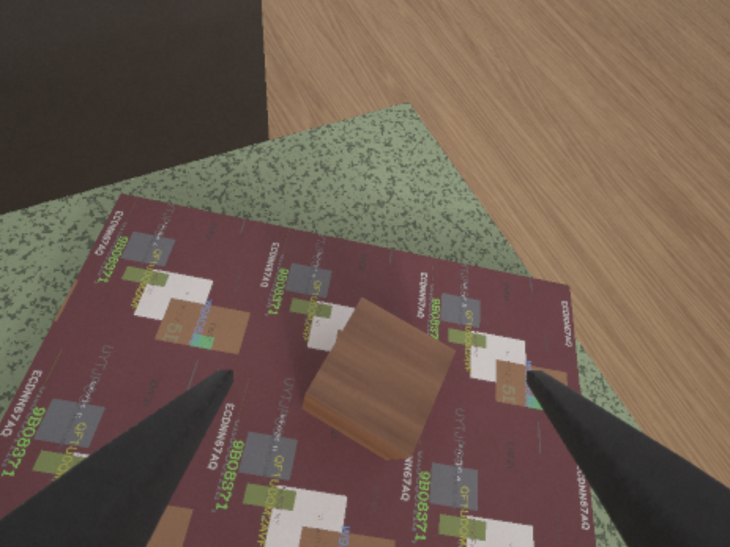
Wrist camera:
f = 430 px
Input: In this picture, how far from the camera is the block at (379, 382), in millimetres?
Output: about 156mm
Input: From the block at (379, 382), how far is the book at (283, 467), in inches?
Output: about 2.3in
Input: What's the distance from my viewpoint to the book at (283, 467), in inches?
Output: about 7.0in
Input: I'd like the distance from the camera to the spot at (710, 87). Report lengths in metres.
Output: about 1.508m
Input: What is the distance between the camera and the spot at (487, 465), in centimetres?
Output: about 19.1cm
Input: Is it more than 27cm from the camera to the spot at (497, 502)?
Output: no
